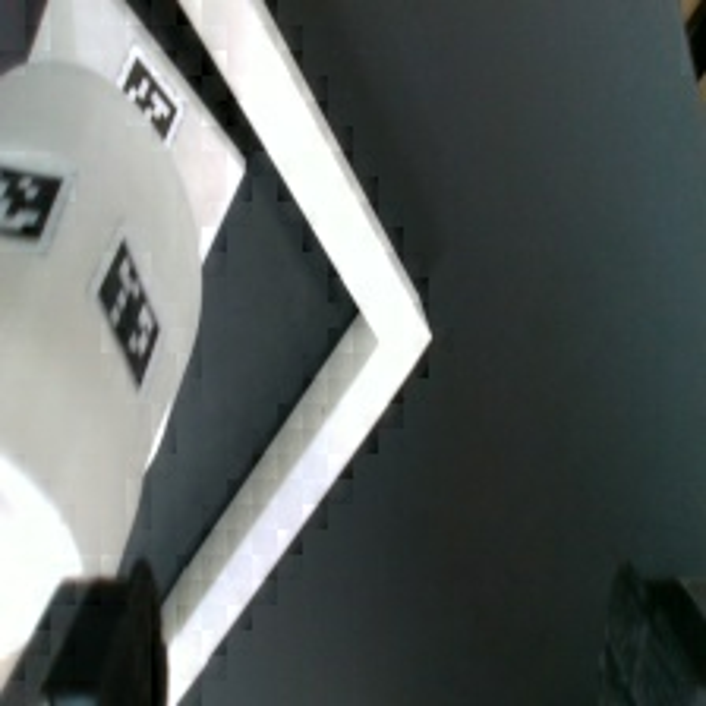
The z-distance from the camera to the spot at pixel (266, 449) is 30 cm.
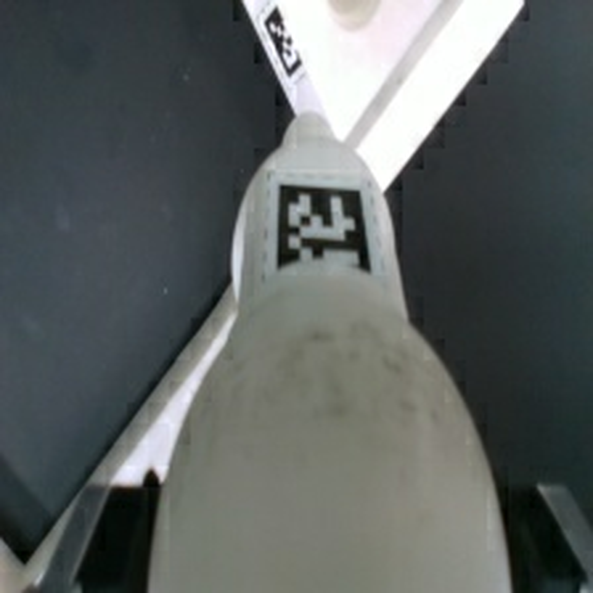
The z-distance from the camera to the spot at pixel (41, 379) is 27 cm.
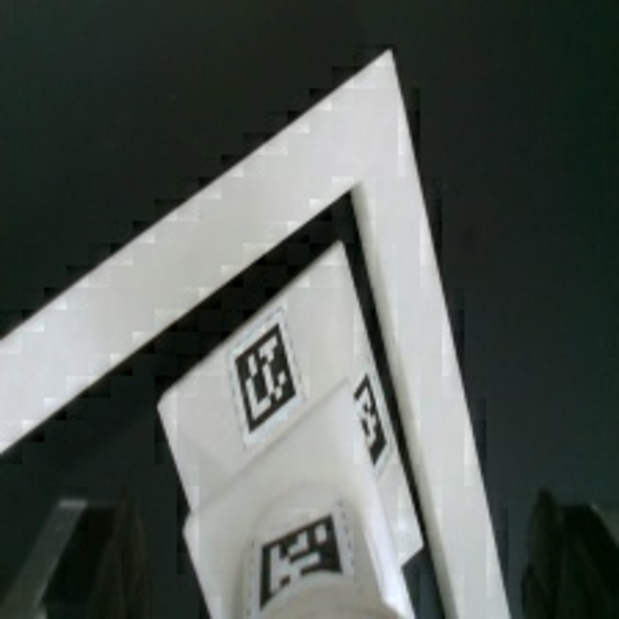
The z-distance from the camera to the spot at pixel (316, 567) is 11 cm.
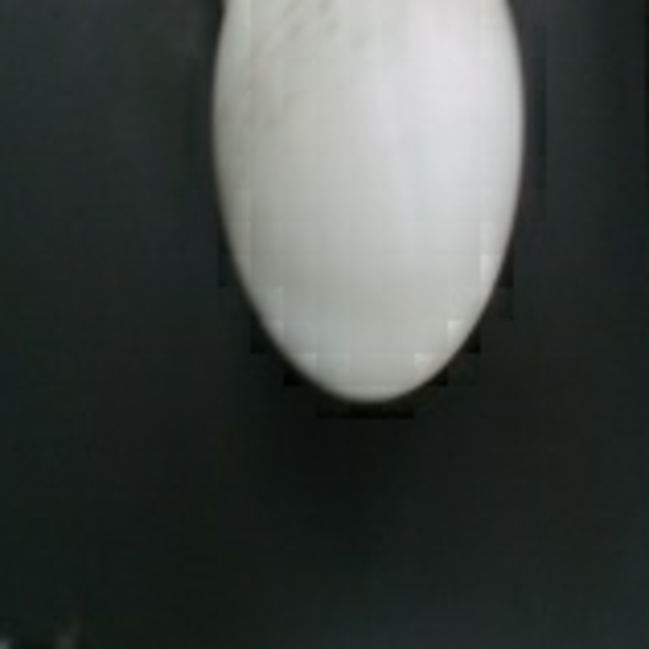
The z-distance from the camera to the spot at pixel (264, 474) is 15 cm.
